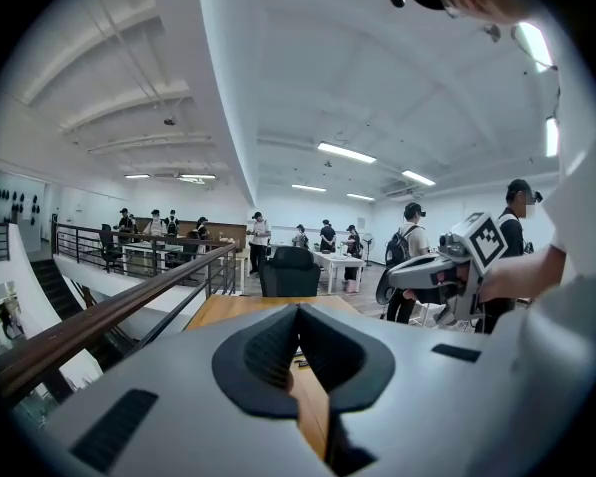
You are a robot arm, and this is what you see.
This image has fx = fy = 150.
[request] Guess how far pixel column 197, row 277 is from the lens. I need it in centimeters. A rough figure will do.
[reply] 289 cm
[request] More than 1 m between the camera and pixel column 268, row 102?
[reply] yes
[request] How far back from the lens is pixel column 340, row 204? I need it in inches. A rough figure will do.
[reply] 239 in
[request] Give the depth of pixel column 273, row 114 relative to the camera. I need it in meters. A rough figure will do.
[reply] 2.53 m
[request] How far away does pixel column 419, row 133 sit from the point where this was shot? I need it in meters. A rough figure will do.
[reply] 2.41 m
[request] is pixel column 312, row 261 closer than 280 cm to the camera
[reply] yes
